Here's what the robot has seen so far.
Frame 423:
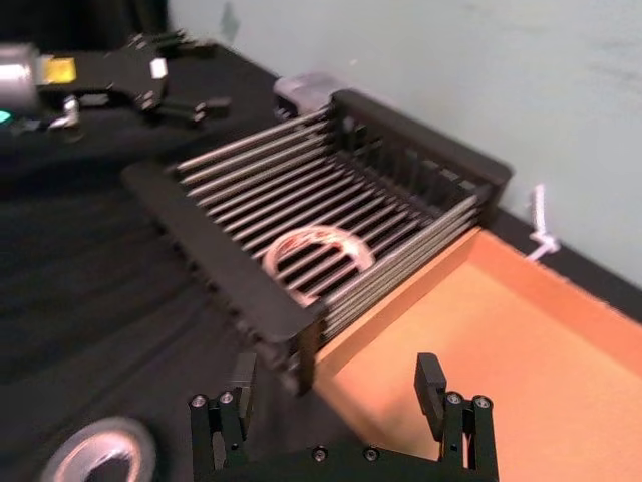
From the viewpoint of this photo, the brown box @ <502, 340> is 31.9 cm away.
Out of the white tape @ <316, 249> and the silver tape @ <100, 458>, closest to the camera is the silver tape.
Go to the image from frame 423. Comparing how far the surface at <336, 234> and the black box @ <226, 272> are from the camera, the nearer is the black box @ <226, 272>.
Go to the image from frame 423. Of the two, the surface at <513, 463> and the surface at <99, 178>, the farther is the surface at <99, 178>.
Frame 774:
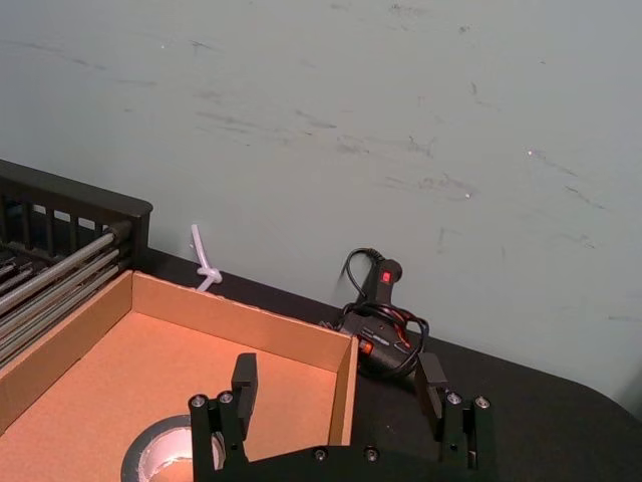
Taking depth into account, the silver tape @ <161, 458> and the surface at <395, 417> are 17.1 cm apart.
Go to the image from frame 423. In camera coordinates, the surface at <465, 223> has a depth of 34.7 cm.
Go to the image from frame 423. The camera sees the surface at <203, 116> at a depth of 34.7 cm.
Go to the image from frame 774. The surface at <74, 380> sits 26.9 cm from the camera.
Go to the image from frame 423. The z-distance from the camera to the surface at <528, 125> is 39.3 cm.
